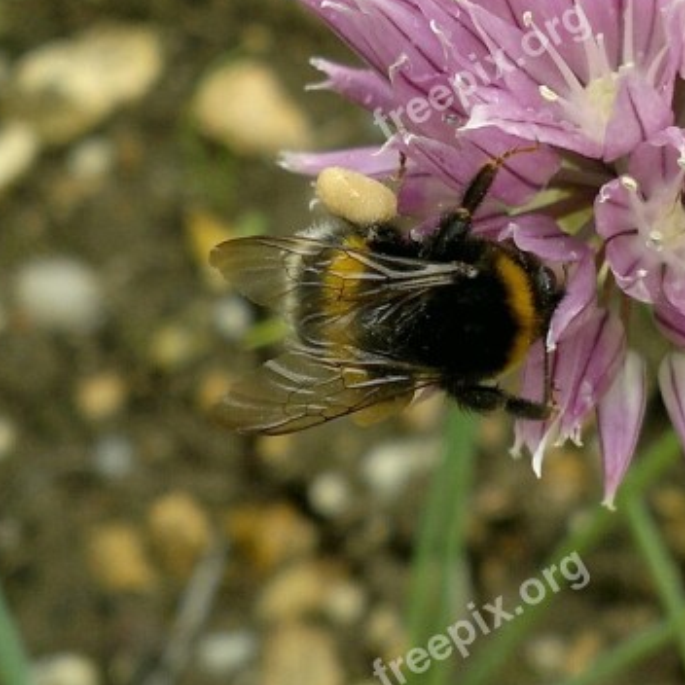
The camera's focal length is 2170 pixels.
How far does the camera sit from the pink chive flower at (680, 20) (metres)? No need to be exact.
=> 0.09m.
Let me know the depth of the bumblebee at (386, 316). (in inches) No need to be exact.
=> 4in.
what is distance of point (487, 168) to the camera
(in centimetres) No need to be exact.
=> 9cm.
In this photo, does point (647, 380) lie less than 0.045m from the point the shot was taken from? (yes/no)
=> No.
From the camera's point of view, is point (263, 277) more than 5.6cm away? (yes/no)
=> Yes.
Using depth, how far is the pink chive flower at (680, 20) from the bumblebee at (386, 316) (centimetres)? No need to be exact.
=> 2cm.
